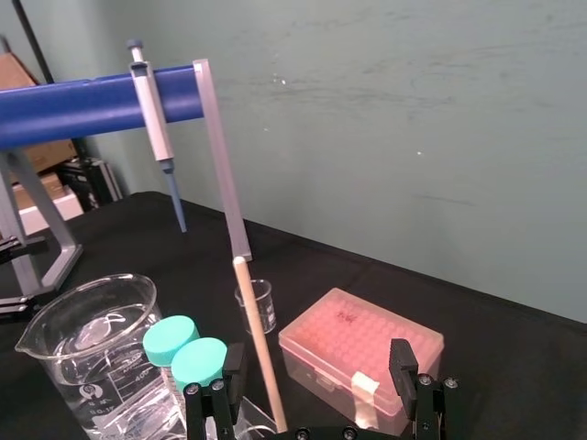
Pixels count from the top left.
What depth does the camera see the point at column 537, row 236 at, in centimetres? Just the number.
60.7
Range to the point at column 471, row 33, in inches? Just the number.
21.4
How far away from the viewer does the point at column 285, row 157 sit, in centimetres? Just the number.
91.0
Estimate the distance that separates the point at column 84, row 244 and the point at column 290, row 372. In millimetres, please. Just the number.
502
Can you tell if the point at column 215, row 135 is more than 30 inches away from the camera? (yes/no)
no
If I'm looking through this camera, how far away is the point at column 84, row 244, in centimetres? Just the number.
65.0
